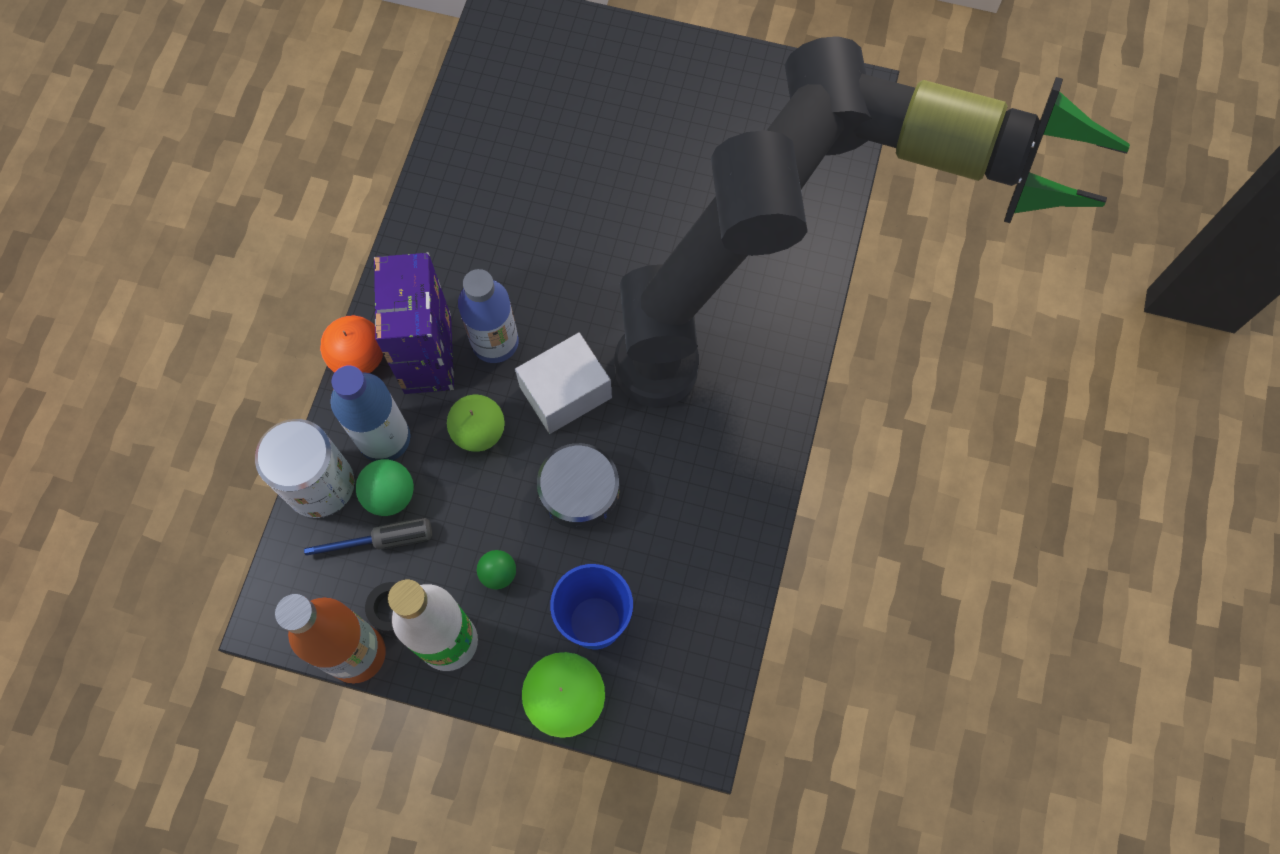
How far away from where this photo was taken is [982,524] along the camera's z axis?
6.812 ft

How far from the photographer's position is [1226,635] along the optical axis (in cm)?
201.4

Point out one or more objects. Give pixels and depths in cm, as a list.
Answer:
- bottle (369,414): 115.3 cm
- screwdriver (384,537): 122.1 cm

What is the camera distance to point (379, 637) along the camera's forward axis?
3.904 ft

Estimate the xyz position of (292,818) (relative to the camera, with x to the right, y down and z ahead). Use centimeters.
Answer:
(-55.8, 62.9, 191.6)

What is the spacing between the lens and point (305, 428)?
1.167m

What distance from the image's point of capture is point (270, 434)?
116.5 centimetres

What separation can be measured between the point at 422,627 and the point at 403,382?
0.322 meters

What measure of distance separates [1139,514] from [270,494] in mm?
1520

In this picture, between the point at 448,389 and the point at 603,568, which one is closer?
the point at 603,568

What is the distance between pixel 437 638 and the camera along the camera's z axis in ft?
3.479

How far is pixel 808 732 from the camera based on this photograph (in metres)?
1.961

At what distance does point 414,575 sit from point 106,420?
3.841ft

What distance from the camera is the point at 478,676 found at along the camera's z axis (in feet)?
3.930

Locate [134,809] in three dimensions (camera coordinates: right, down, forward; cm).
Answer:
(-81.4, 61.6, 192.1)

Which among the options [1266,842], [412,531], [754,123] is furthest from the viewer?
[1266,842]

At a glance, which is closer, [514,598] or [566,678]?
[566,678]

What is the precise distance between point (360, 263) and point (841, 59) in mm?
1407
